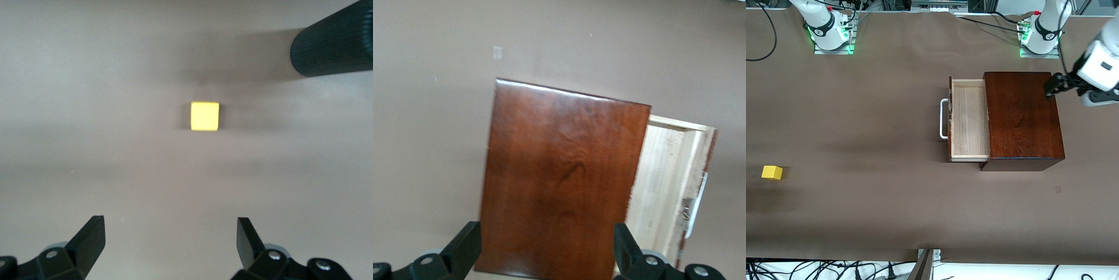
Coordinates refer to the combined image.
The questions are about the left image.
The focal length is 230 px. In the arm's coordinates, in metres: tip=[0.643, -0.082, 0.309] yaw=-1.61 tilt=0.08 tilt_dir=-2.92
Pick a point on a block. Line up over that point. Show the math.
Block: pixel (205, 116)
Where the gripper would land: (178, 141)
Gap right in the image ≈ 0.052 m
Gap up in the image ≈ 0.055 m
Image right, in the arm's axes = (cos(yaw), sin(yaw)) = (cos(-1.61), sin(-1.61)) = (-0.039, -0.999)
Image up, in the arm's axes = (-sin(yaw), cos(yaw)) = (0.999, -0.039)
Move = gap right × image right + gap up × image up = 0.052 × (-0.039, -0.999) + 0.055 × (0.999, -0.039) = (0.053, -0.054) m
Target = tip + move = (0.643, -0.082) + (0.053, -0.054) = (0.696, -0.136) m
Distance to move = √(0.053² + (-0.054)²) = 0.076 m
Lined up before moving (within 0.02 m)? 0.076 ≥ 0.02, so no
